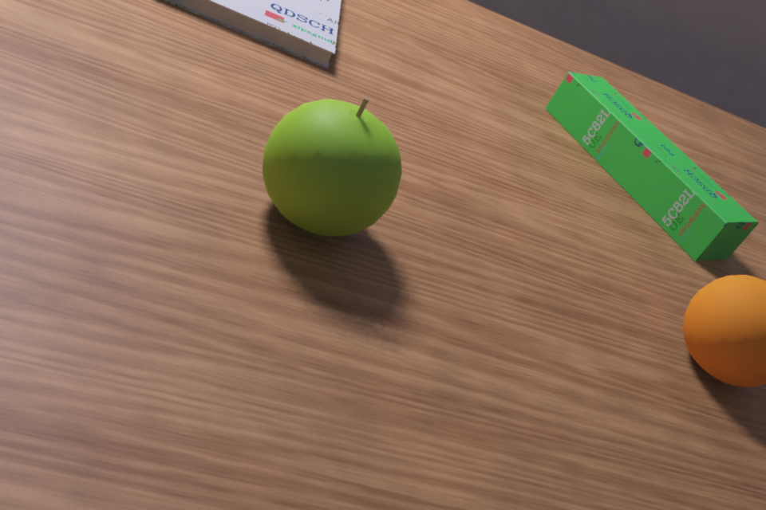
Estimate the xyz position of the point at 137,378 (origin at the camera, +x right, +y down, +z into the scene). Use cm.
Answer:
(-9.1, 4.6, 32.5)

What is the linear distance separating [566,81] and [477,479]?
0.426 metres

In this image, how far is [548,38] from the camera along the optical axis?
34.44 inches

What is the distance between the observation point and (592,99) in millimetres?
683

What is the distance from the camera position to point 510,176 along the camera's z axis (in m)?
0.595

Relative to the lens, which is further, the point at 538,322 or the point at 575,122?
the point at 575,122

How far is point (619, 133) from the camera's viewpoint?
665 mm

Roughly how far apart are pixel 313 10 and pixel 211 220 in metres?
0.271

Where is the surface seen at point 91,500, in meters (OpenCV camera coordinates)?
(-0.093, 0.078, 0.280)

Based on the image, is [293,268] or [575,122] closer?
[293,268]

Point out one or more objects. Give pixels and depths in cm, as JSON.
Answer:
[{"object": "box", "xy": [651, 168], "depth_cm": 64.4}]

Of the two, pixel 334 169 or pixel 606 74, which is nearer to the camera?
pixel 334 169

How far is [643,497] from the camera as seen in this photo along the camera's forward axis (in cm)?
39.9

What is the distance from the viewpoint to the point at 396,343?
1.334 ft

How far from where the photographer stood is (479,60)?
0.741 m

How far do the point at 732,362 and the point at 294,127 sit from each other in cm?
26.9

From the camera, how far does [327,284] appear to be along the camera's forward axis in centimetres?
41.7

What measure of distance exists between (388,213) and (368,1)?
1.012 feet
